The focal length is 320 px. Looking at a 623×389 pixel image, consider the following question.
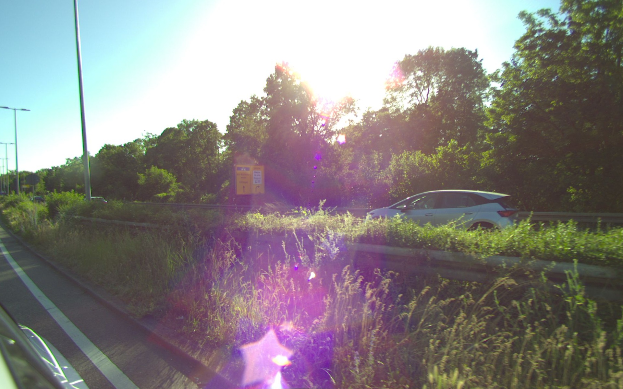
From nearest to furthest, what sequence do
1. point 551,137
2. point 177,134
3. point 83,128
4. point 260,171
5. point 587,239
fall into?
1. point 587,239
2. point 83,128
3. point 551,137
4. point 260,171
5. point 177,134

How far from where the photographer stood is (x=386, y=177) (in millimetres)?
23925

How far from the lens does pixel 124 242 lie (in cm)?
824

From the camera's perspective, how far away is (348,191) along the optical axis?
72.2 ft

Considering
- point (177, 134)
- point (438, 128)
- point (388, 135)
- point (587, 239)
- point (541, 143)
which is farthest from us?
point (177, 134)

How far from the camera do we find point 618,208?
1234cm

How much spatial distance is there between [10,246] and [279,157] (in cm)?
2202

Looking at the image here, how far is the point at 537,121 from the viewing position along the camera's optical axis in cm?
1386

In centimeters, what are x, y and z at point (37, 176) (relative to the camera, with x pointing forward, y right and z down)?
(2187, -1819, -113)

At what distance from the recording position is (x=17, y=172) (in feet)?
107

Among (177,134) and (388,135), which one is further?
(177,134)

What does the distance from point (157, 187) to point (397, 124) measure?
34232 mm

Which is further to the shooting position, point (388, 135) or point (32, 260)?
point (388, 135)

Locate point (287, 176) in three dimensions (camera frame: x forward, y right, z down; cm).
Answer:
(2574, -150, -133)

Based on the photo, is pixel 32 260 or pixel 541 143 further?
pixel 541 143

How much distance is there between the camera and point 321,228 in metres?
4.75

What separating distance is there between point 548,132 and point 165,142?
75.6 meters

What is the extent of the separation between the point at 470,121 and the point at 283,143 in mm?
25867

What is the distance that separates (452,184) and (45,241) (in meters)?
17.9

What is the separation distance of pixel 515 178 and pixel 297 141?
23805 millimetres

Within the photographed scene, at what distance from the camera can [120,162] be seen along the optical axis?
68.5m

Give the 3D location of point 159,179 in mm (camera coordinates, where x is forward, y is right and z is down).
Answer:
(46732, -21182, -2028)

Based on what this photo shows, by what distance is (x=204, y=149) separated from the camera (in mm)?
77273
